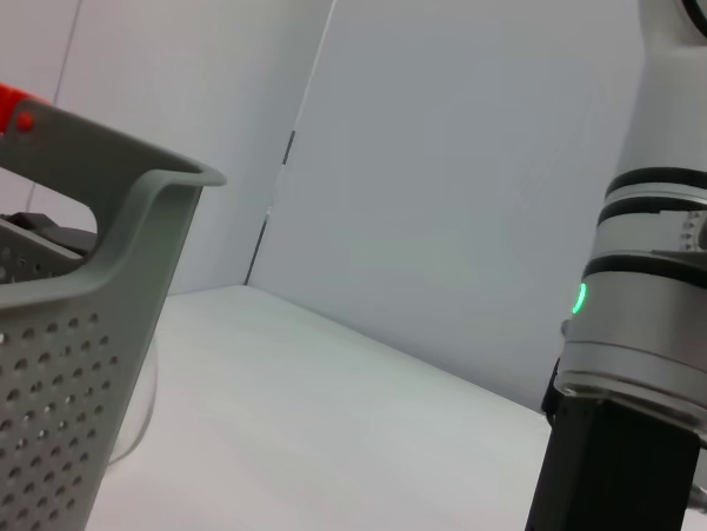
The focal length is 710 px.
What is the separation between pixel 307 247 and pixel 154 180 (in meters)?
0.647

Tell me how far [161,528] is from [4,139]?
20.8 cm

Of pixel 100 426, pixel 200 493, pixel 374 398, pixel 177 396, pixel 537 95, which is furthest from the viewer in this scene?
pixel 537 95

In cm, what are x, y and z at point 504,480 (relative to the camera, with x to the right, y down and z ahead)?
(11.9, 17.1, 57.2)

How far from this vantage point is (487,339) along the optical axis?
821 millimetres

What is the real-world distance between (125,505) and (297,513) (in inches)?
3.96

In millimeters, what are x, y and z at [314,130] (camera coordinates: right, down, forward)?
(-47, -163, 863)

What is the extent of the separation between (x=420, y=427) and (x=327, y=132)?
39.3 cm

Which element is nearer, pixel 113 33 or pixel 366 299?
pixel 113 33

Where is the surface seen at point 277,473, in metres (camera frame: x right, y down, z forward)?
(-0.049, 0.134, 0.461)

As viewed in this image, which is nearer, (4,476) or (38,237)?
(4,476)

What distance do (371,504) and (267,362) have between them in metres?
0.221

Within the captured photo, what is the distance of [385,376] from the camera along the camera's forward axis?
0.727 meters

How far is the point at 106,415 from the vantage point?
10.59 inches

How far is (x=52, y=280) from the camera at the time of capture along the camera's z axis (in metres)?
0.207

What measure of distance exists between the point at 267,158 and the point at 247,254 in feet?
0.404

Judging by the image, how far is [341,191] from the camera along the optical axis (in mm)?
859

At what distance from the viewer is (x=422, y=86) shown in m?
0.823

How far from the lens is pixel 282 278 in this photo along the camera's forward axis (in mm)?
888

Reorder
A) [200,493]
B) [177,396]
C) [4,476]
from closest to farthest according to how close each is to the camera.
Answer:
[4,476]
[200,493]
[177,396]

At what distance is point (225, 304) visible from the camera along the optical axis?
79.0 centimetres

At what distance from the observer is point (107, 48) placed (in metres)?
0.548

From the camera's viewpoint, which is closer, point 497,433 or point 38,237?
point 38,237
